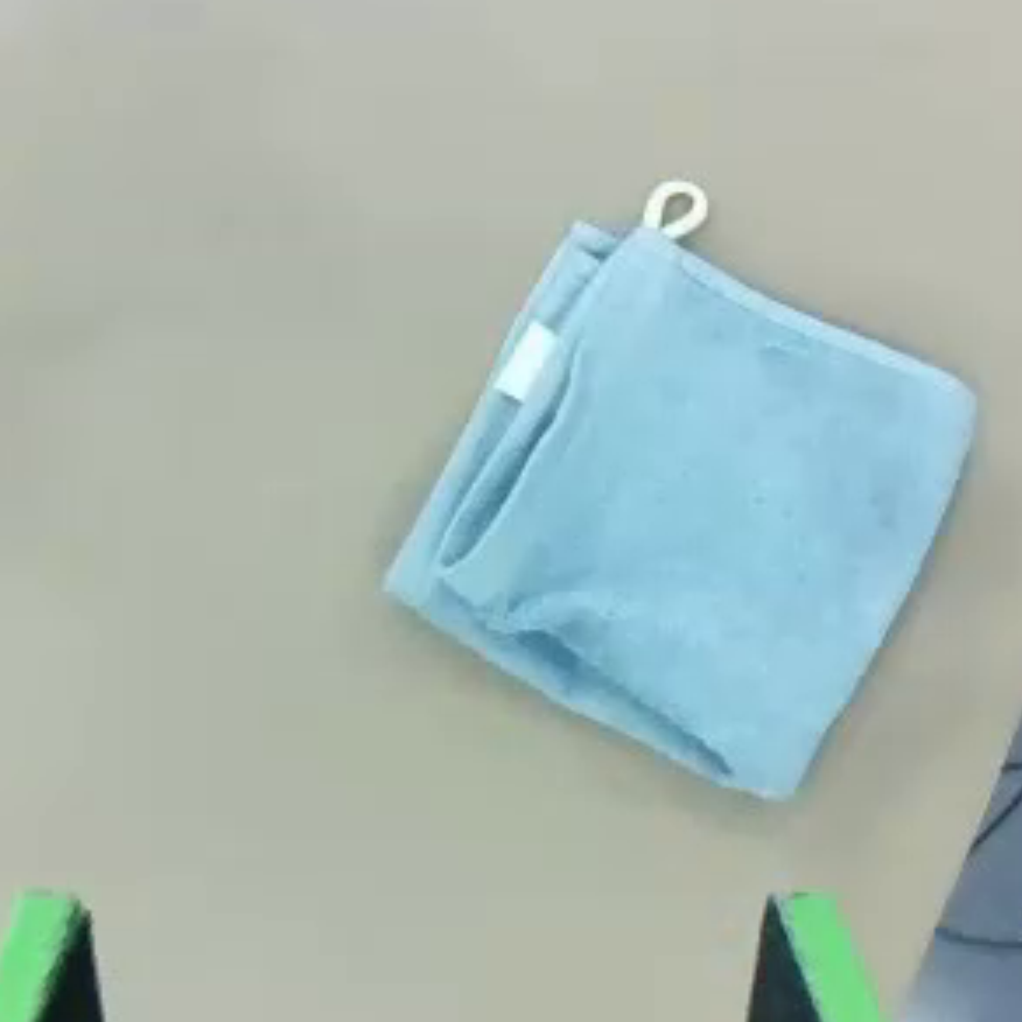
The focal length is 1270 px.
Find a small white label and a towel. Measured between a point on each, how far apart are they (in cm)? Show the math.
Small white label: pixel (537, 344), depth ≈ 49.9 cm
Towel: pixel (691, 498), depth ≈ 46.8 cm
Gap across the image ≈ 8.4 cm
Depth gap = 49.9 − 46.8 = 3.1 cm
Distance = √(gap across the image² + depth gap²) = √(8.4² + 3.1²) = 9.0 cm
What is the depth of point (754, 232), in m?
0.498
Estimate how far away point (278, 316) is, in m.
0.523
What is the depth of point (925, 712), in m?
0.472
